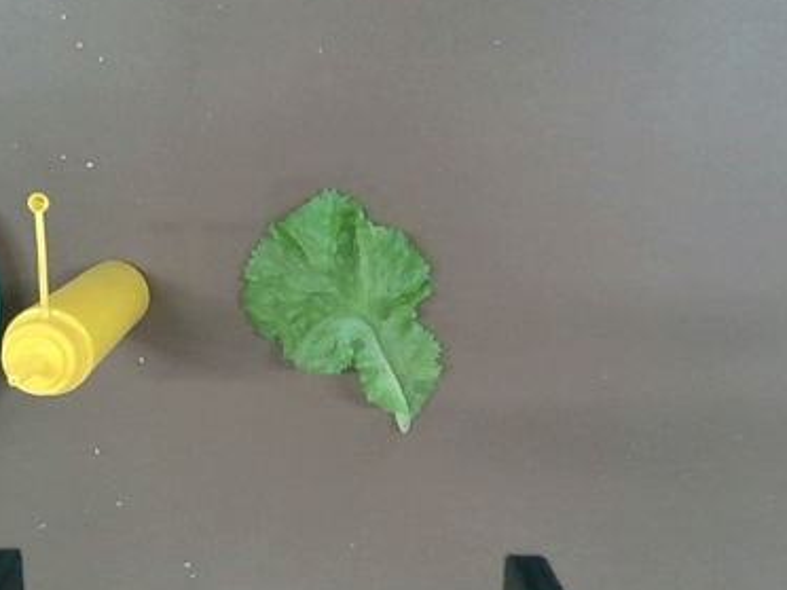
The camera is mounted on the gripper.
<question>After a horizontal flip of the image, would the lettuce at pixel column 335, row 282 sit on the right side of the yellow squeeze bottle at pixel column 58, row 341?</question>
<answer>no</answer>
<question>Once the picture is given a quarter turn to the right, is the lettuce at pixel column 335, row 282 positioned higher or lower than the yellow squeeze bottle at pixel column 58, row 341?</question>
<answer>lower</answer>
